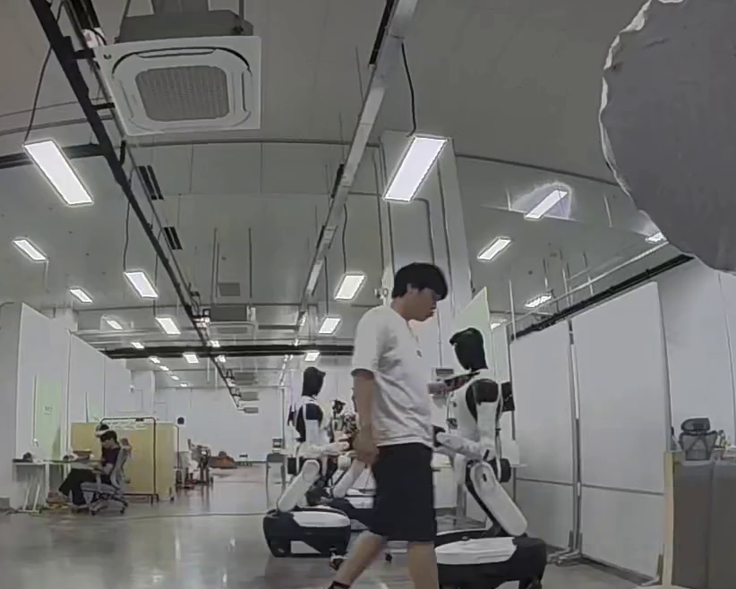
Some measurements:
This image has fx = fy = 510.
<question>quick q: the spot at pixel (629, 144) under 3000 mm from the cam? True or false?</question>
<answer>True</answer>
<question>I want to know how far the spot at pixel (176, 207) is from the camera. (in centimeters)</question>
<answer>827.8 cm</answer>
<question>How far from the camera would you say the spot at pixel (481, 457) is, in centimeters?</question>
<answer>259.8 cm</answer>
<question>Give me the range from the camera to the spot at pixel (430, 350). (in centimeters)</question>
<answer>660.1 cm</answer>
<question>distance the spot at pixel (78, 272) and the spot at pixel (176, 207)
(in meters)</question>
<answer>2.204 m</answer>
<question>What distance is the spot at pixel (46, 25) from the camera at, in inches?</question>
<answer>106.4 in</answer>
